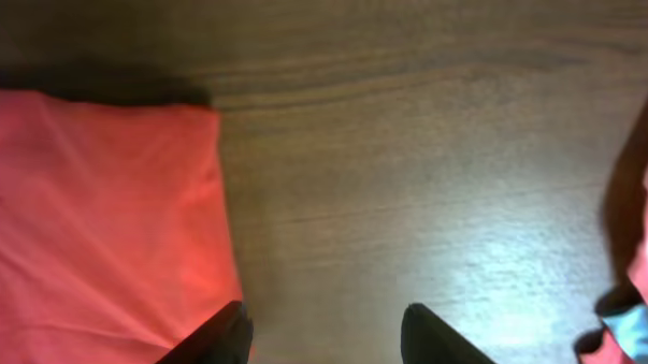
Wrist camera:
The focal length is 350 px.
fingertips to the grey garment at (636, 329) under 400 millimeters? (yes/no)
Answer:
yes
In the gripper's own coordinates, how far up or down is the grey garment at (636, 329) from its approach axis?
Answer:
down: 105 millimeters
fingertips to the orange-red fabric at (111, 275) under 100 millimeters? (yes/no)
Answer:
no
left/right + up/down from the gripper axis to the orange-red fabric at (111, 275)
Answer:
left: 130 millimeters, down: 62 millimeters
